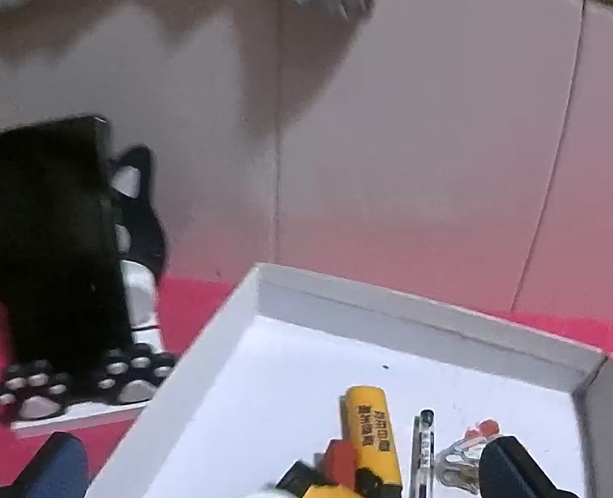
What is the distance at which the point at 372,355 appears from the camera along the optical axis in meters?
0.299

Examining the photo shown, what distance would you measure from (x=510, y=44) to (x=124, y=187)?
0.254m

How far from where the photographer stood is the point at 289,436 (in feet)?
0.786

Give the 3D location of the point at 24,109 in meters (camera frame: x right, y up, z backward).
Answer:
(-0.200, 0.108, -0.289)

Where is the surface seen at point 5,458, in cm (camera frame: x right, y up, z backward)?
(-16.4, -10.9, -20.1)

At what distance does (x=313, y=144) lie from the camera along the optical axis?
0.303 m

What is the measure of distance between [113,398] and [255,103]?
0.196m

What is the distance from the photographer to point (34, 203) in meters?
0.231

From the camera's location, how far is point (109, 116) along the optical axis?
294 millimetres

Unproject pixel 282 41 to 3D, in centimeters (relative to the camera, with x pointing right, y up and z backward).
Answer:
(-1.3, 12.8, -27.1)

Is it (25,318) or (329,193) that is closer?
(25,318)

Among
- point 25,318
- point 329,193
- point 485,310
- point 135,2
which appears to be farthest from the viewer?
point 485,310

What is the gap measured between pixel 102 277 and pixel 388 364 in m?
0.181

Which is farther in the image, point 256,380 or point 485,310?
point 485,310

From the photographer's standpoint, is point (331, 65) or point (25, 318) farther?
point (331, 65)

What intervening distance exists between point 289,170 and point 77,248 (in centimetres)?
14.4

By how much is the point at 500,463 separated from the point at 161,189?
0.284 metres

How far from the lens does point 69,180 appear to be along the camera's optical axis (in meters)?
0.236

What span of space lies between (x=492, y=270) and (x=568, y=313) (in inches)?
3.49

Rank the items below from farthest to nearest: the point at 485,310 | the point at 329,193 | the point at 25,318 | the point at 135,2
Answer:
1. the point at 485,310
2. the point at 329,193
3. the point at 135,2
4. the point at 25,318

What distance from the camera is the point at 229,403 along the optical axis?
256 millimetres

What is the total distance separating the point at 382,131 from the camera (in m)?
0.296

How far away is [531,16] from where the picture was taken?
252mm
